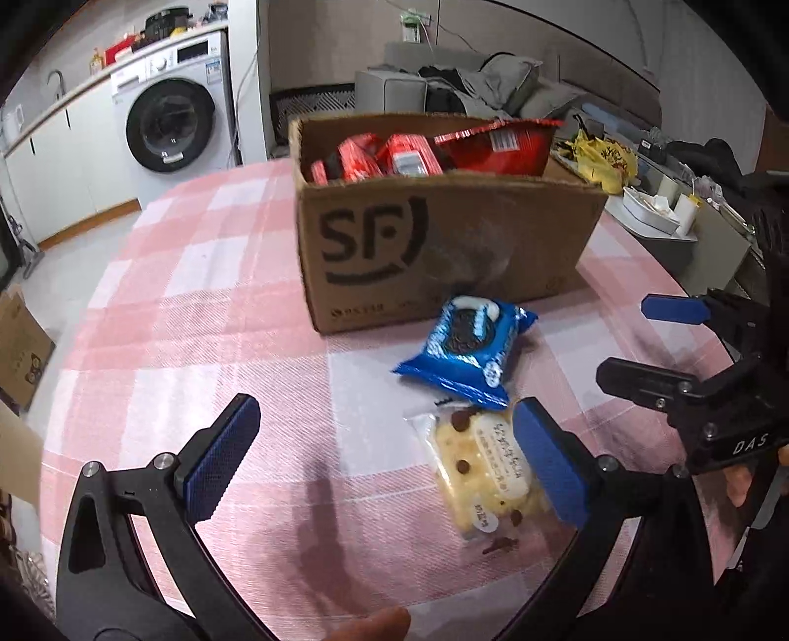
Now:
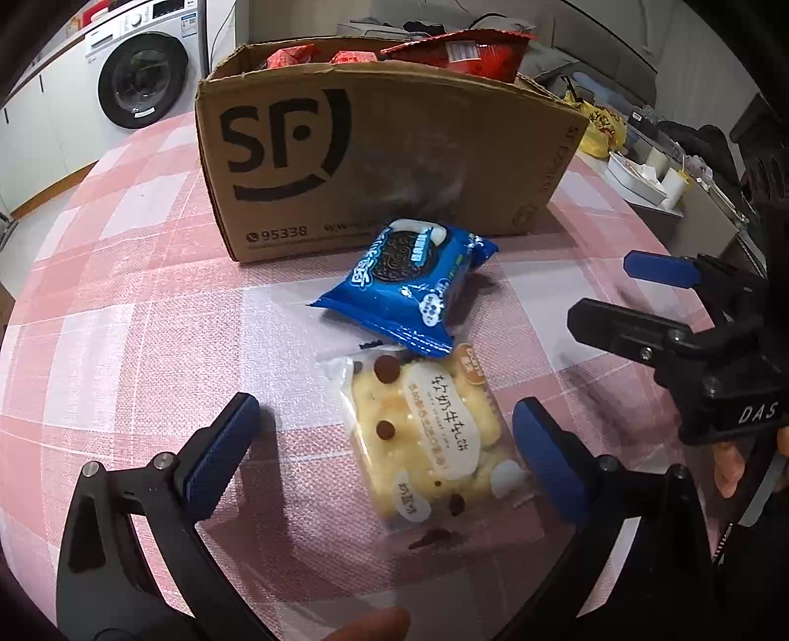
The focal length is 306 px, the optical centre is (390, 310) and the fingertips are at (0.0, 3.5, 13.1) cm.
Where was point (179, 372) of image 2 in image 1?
[273, 428]
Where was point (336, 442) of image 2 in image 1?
[421, 479]
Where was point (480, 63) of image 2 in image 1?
[518, 153]
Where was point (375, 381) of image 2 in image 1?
[452, 431]
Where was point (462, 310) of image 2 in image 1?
[510, 367]
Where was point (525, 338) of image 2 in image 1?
[560, 386]
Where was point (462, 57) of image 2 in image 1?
[503, 146]
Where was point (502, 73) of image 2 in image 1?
[537, 160]
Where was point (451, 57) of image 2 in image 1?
[495, 146]
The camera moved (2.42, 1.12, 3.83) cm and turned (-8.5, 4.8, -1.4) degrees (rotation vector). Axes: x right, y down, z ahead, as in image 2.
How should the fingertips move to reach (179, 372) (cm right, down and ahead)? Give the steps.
Match in image 1: (273, 428)
Lens distortion: too large to triangulate
Estimated depth ≈ 12.3 cm
Right of the camera ≈ -10.5 cm
Down from the camera ≈ 3.1 cm
From the fingertips = (right, down, depth) - fingertips = (-10.5, 3.1, 12.3) - (0.0, 3.5, 13.1) = (-10.5, -0.4, -0.8) cm
Between the fingers? no
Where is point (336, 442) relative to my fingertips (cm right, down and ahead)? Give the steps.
Match in image 1: (421, 479)
Lens distortion: too large to triangulate
Estimated depth ≈ 11.8 cm
Right of the camera ≈ -2.2 cm
Down from the camera ≈ 5.5 cm
From the fingertips = (right, down, depth) - fingertips = (-2.2, 5.5, 11.8) - (0.0, 3.5, 13.1) = (-2.2, 2.0, -1.3) cm
Between the fingers? maybe
